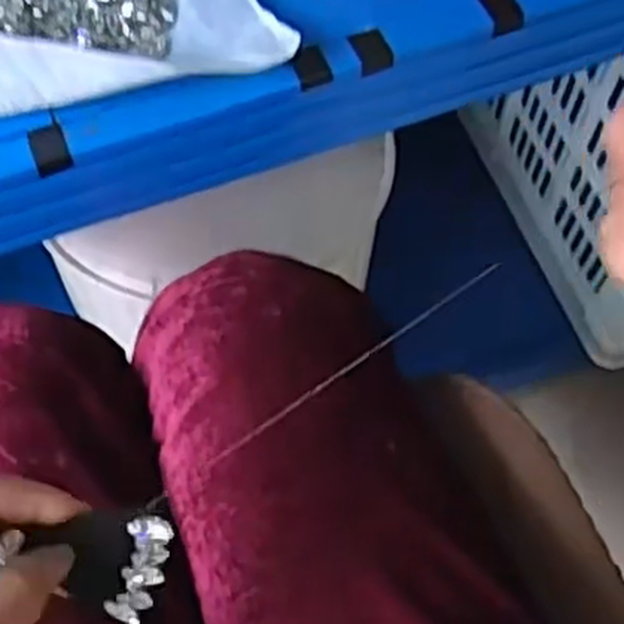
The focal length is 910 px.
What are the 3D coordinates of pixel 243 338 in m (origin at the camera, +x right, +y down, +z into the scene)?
(-0.035, 0.015, 0.460)

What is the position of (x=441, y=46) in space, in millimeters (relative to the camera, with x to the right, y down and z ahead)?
(62, -127, 461)

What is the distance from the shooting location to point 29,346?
0.467m

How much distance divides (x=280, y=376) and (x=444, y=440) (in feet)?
0.372

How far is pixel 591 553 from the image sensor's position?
0.485m

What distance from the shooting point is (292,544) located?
0.414 meters

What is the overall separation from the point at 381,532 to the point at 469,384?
0.140 metres

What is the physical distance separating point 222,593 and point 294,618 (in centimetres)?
4.0

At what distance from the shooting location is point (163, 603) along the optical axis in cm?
42.2

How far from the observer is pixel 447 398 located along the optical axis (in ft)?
1.692

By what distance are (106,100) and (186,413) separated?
0.156 m

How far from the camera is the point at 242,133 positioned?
46.4 centimetres

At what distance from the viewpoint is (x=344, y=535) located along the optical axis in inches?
16.13

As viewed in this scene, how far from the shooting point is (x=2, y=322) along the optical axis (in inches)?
18.71

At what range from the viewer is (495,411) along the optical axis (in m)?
0.519

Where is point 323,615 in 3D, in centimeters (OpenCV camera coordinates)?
(0.5, 13.6, 39.4)

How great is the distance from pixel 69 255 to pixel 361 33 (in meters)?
0.373

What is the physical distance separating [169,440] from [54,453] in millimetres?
61
